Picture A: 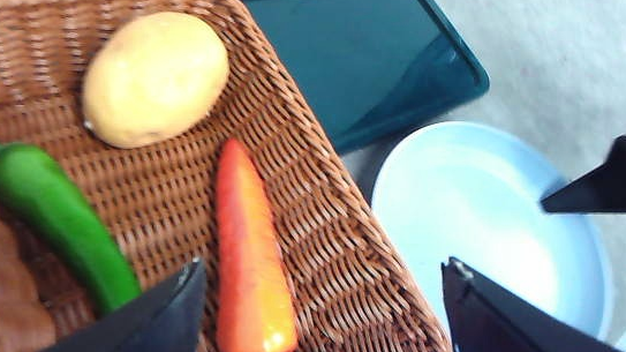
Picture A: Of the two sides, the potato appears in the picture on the left.
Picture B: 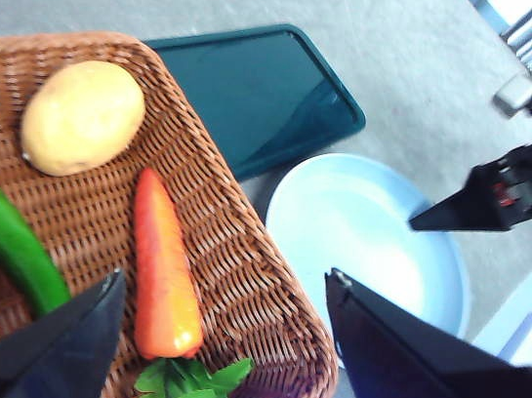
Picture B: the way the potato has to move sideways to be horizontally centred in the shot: right.
